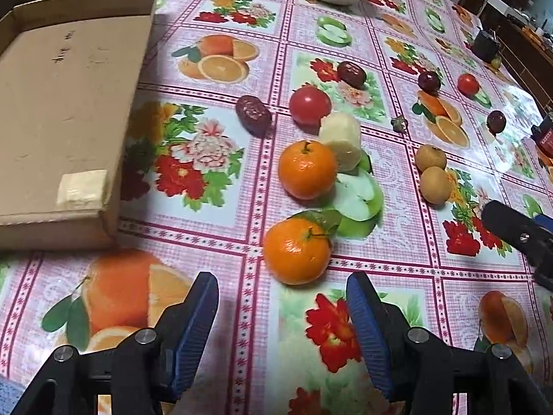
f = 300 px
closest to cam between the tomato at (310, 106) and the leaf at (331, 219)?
the leaf
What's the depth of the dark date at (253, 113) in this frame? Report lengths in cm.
19.7 centimetres
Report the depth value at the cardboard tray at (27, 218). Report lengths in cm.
9.8 centimetres
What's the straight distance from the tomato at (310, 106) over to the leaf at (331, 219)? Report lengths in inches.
3.7 inches
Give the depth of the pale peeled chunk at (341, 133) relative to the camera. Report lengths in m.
0.186 metres
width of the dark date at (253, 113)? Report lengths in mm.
22 millimetres
